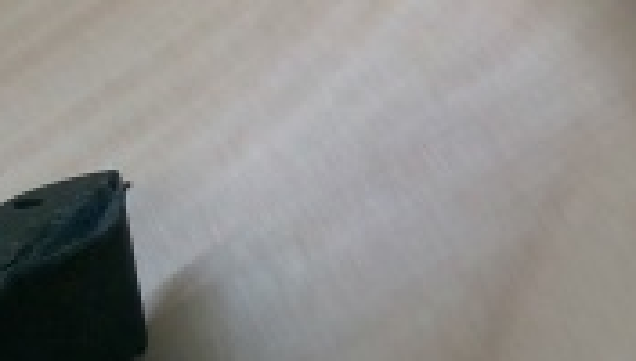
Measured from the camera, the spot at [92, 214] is 83mm away.
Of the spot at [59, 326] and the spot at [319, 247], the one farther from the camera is the spot at [319, 247].
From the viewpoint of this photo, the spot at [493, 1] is 118mm away.
